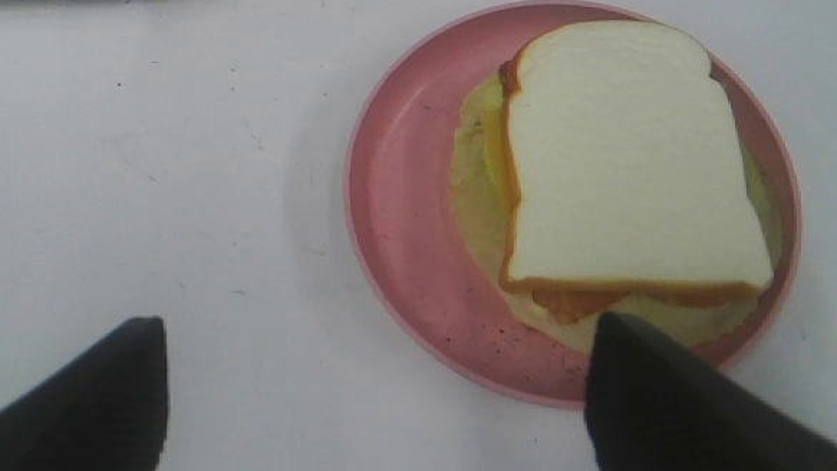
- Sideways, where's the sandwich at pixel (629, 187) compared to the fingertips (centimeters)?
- About 11.4 cm right.
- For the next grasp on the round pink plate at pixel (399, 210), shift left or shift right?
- From what I can see, right.
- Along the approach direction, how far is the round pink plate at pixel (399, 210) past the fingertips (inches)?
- 9.2 in in the pointing direction.
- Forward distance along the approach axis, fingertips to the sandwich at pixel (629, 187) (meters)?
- 0.188 m ahead.
